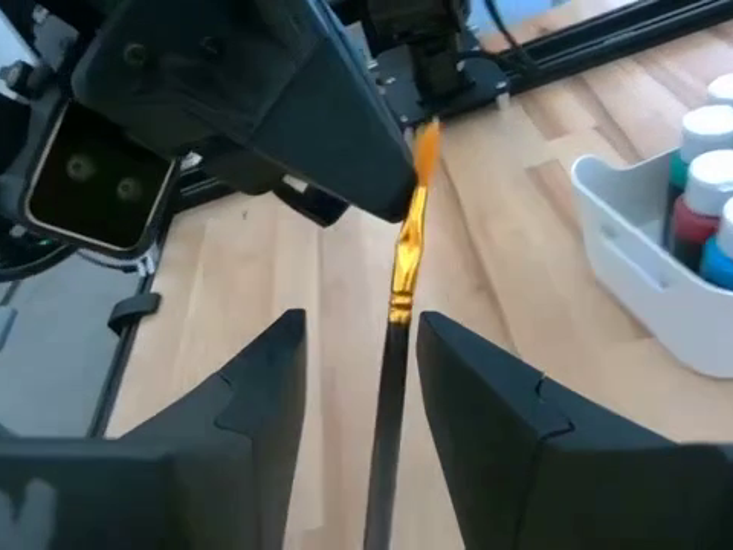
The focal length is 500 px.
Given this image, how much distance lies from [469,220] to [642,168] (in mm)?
138

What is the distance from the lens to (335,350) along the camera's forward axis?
386 mm

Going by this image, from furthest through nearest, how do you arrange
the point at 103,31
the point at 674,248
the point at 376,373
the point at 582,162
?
1. the point at 376,373
2. the point at 582,162
3. the point at 674,248
4. the point at 103,31

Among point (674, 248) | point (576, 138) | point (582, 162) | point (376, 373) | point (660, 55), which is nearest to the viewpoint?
point (674, 248)

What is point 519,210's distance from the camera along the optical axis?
431mm

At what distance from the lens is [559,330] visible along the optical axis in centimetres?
34.1

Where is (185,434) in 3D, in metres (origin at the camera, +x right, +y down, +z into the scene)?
(-0.021, 0.019, 0.056)

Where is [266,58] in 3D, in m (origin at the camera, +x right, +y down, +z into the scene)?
(-0.023, -0.050, 0.112)

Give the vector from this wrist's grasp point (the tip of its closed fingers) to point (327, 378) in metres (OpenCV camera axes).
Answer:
(-0.031, 0.058, 0.260)

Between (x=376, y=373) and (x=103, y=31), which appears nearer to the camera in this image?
(x=103, y=31)

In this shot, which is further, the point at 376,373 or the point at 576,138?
the point at 576,138

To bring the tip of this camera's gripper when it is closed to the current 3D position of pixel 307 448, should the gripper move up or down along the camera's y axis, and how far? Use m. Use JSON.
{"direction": "down", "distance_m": 0.099}

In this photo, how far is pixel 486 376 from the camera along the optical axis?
7.6 centimetres

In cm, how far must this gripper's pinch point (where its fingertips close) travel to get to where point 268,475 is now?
4.6

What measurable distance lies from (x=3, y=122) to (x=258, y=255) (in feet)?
1.18

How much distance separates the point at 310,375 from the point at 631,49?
1.546 ft

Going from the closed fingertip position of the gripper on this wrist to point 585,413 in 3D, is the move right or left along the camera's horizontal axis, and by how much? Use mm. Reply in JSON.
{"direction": "right", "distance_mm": 28}

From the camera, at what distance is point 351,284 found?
0.43 metres

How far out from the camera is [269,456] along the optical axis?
6.6 cm

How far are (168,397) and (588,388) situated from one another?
317 millimetres

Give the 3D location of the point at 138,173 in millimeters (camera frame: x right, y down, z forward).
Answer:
(-79, -35, 165)

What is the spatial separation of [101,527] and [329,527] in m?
0.29

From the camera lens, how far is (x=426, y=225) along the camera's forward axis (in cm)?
45.3

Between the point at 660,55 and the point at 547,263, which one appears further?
the point at 660,55

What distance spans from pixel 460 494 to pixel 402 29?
51.4cm

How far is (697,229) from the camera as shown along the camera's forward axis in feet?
0.88

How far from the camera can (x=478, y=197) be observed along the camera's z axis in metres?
0.46
